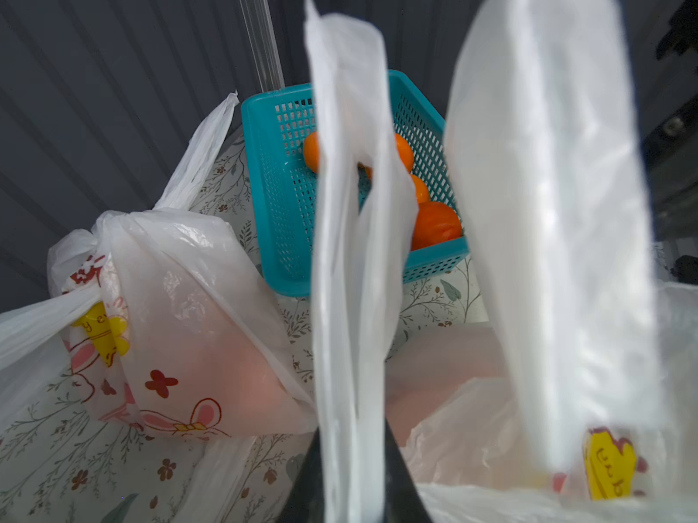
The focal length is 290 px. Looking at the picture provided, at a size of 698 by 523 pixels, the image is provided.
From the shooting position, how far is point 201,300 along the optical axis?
22.7 centimetres

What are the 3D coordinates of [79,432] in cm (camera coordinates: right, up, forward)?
(-27.4, -16.3, 29.9)

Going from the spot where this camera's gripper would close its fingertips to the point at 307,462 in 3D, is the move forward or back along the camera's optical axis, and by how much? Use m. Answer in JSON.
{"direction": "back", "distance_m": 0.023}

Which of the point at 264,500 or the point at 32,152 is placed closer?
the point at 264,500

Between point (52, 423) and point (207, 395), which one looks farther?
point (52, 423)

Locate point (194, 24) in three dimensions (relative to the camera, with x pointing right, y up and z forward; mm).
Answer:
(-250, 360, 475)

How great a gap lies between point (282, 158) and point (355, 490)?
0.498 meters

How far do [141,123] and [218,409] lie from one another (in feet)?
1.384

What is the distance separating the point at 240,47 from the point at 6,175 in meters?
0.423

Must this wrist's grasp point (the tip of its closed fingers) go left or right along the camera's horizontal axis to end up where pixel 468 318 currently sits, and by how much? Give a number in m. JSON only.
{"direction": "right", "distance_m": 0.144}

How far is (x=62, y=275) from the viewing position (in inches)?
8.72

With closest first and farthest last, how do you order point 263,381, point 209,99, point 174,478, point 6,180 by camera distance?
point 263,381, point 174,478, point 6,180, point 209,99

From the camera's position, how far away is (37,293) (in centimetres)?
37.9

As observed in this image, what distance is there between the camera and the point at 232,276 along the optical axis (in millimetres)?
249

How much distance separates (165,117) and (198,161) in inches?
10.81

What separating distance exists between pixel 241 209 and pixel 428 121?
0.307m

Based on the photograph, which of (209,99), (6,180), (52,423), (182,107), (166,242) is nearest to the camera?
(166,242)

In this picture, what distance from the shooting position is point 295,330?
0.352m

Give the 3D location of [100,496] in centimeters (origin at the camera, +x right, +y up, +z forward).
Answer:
(-22.7, -20.1, 26.8)

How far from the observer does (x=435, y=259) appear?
0.272 metres

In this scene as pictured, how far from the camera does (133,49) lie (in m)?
0.405

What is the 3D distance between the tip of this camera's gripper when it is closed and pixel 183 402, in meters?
0.195

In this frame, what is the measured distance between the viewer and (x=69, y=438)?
29.6 centimetres

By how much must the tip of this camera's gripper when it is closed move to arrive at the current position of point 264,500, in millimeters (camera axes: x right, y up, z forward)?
(-76, -150, 167)

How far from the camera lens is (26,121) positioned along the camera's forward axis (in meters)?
0.328

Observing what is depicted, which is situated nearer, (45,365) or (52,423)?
(52,423)

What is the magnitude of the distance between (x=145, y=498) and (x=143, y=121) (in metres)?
0.455
